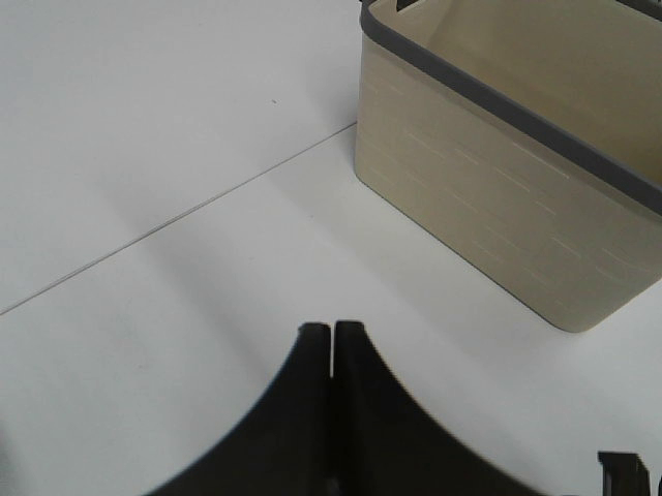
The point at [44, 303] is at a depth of 0.49 m.
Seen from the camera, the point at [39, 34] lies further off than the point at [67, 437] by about 0.33 m.
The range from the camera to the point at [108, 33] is 0.77 m.
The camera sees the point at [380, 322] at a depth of 0.50 m.
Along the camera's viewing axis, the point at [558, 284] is 0.47 m out.
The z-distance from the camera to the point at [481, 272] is 0.55 m.
